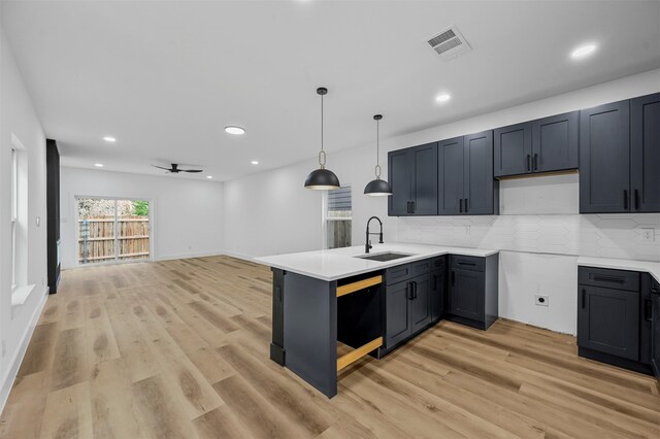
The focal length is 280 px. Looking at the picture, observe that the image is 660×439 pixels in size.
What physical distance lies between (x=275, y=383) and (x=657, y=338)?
308 cm

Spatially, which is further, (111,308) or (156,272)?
(156,272)

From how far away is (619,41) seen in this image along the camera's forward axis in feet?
7.37

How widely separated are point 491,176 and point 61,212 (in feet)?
31.7

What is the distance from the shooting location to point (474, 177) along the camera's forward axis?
3592 mm

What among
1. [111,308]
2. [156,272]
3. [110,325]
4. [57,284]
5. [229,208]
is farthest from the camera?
[229,208]

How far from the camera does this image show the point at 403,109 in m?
3.62

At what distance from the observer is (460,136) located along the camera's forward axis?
12.2 feet

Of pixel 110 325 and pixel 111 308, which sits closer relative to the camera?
pixel 110 325

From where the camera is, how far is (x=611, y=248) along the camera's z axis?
292cm

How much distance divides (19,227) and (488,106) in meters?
5.79

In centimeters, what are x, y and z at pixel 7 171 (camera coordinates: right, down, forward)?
(-262, -39, 226)

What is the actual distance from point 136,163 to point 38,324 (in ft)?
14.6

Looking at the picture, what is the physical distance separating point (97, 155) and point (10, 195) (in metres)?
4.44

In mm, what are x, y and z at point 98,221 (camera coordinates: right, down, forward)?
(-6608, 44, 7910)

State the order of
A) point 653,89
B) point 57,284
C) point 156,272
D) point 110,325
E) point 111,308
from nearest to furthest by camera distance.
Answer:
point 653,89 < point 110,325 < point 111,308 < point 57,284 < point 156,272

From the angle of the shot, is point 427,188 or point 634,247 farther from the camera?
point 427,188

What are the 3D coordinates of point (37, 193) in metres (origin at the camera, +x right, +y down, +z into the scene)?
(-4.03, -0.36, 3.82)

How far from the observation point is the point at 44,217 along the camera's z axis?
4410 millimetres

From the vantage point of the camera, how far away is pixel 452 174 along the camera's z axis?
3.79 m

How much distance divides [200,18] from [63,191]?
8.06 m

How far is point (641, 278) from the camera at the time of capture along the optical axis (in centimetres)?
238

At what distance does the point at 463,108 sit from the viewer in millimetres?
3580
